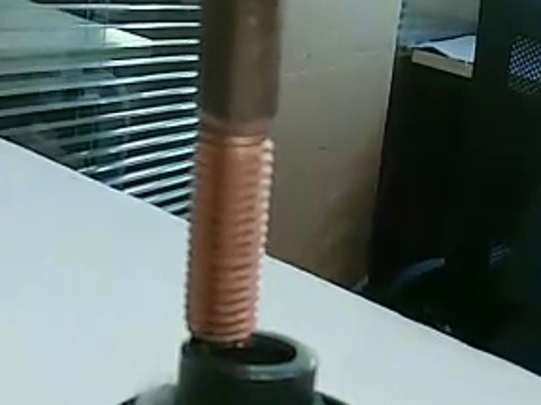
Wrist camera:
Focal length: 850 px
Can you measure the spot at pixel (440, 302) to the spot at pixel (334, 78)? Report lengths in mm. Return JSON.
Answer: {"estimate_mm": 1020}
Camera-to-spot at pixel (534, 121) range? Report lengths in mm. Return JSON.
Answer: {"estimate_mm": 577}
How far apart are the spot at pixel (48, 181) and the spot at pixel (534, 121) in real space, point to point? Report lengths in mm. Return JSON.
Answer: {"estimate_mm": 339}
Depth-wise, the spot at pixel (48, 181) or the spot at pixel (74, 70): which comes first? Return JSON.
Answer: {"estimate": "spot at pixel (48, 181)"}
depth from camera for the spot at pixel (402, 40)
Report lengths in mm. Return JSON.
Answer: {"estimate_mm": 2025}
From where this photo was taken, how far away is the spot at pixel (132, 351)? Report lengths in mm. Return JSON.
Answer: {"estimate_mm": 412}
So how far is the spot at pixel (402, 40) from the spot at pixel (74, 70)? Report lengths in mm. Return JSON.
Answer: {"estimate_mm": 1052}
